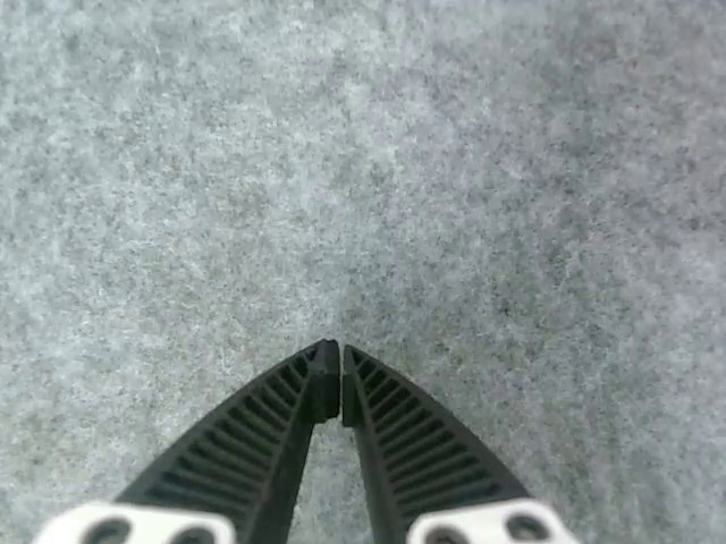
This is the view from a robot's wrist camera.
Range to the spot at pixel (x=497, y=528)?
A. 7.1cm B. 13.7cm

A. 7.1cm

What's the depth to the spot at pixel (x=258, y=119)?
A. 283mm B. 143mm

B. 143mm

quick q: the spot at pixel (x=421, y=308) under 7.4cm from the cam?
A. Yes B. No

B. No

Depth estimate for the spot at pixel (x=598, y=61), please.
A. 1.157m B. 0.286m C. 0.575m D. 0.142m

D. 0.142m

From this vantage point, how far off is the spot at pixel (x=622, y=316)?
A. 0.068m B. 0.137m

B. 0.137m

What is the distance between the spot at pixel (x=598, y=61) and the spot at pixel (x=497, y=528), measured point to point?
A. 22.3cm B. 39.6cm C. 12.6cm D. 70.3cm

C. 12.6cm

